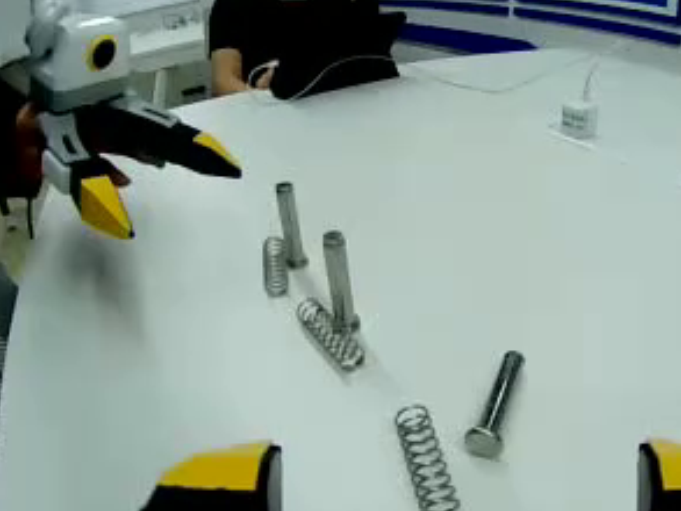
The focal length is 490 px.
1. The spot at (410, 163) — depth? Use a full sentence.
The distance between the lens and the spot at (410, 163) is 46.6cm.
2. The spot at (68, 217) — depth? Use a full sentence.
The distance between the lens and the spot at (68, 217) is 44.9cm.
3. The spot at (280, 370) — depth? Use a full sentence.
The distance between the lens and the spot at (280, 370) is 24.9cm.
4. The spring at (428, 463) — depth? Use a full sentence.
The distance between the lens and the spring at (428, 463) is 18.7cm.
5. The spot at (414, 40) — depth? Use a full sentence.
The distance between the lens and the spot at (414, 40) is 362.1cm.
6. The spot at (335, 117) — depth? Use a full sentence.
The distance between the lens and the spot at (335, 117) is 62.9cm.
